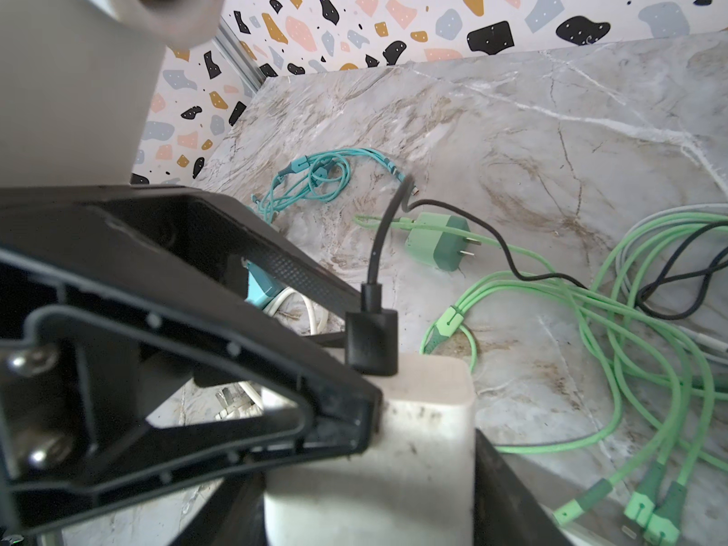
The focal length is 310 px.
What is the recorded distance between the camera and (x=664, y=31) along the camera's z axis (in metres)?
0.290

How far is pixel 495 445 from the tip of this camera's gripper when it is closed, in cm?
14.9

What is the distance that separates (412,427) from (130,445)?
66 millimetres

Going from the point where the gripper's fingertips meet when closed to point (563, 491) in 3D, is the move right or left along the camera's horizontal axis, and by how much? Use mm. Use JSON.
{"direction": "right", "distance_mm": 115}

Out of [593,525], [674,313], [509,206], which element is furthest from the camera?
[509,206]

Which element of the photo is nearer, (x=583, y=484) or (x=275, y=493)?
(x=275, y=493)

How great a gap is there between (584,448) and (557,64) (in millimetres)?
342

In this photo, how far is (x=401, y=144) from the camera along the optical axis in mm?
377

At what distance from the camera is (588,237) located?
0.231m

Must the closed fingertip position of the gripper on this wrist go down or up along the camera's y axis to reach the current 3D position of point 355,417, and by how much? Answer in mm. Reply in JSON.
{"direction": "up", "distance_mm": 21}

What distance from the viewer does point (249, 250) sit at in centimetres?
10.4

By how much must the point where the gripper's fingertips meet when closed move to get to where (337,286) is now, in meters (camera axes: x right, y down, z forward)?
(-0.011, -0.046, 0.005)

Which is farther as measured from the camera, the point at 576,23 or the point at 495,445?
the point at 576,23

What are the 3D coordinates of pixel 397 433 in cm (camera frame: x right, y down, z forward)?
(0.8, 3.4, 6.9)

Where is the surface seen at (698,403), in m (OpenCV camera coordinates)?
(0.189, 0.068, 0.168)

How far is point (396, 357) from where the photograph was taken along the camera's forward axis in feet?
0.277

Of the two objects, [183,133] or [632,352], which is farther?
[183,133]

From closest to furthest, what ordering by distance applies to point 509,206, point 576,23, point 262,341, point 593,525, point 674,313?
point 262,341 → point 593,525 → point 674,313 → point 509,206 → point 576,23

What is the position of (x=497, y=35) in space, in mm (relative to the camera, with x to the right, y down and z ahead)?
(168, -277, 377)

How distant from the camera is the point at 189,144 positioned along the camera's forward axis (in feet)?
2.161

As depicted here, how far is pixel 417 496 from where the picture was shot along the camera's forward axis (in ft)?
0.227

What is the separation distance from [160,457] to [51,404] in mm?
24

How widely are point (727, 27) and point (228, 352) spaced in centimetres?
46.3

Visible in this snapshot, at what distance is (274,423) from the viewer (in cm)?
7.1

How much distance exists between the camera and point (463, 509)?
0.225 feet

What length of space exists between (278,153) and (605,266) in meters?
0.467

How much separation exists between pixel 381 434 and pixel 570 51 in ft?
1.360
